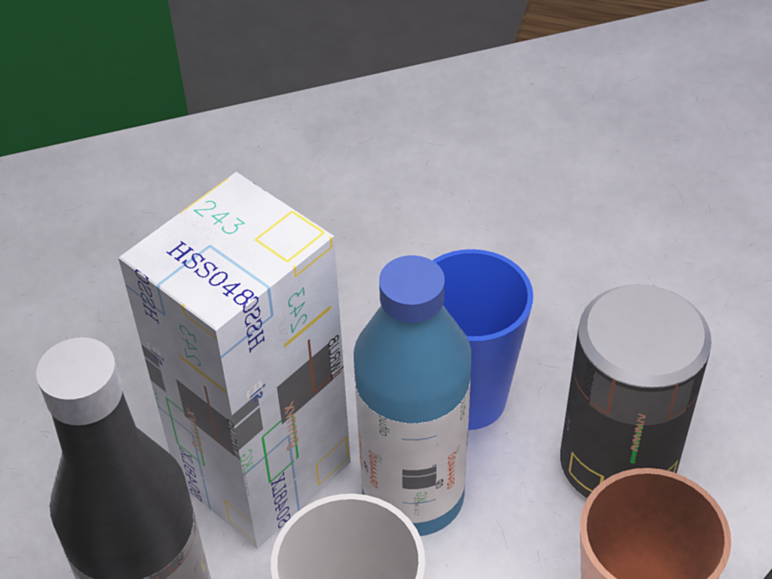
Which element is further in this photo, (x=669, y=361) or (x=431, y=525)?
(x=431, y=525)

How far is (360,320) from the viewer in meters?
0.81

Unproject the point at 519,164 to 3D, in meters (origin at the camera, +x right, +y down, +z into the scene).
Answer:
(0.093, -0.087, 0.897)

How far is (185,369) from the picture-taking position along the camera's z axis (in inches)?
24.17

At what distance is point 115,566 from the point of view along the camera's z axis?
553mm

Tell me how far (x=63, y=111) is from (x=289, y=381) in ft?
4.50

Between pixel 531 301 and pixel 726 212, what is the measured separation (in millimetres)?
236

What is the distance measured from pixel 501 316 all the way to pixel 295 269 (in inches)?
7.37

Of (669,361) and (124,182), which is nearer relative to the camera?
(669,361)

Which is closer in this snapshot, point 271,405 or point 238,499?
point 271,405

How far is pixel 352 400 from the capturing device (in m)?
0.77

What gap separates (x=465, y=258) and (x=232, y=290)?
0.601 feet

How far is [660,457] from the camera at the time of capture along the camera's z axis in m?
0.68

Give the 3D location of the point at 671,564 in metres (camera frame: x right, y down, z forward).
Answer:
(0.144, 0.138, 0.647)

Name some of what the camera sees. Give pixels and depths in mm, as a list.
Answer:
- box [244,352]: 587 mm
- can [632,384]: 625 mm

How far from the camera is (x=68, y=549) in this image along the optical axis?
0.56m

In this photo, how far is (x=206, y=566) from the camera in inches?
24.37

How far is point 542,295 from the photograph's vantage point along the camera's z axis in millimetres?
818
